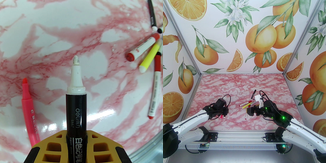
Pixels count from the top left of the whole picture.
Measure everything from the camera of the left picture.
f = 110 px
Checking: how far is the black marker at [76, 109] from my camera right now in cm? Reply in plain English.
Roughly 6.8 centimeters from the viewpoint.
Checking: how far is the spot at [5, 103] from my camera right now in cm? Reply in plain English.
Roughly 11.6 centimeters from the viewpoint.
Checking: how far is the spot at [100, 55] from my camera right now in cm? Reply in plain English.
Roughly 15.7 centimeters from the viewpoint.
